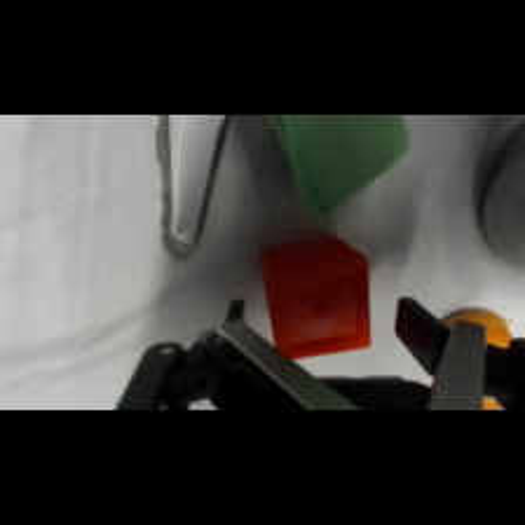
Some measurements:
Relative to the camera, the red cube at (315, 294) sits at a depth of 15.6 centimeters.
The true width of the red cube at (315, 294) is 5.5 centimeters.
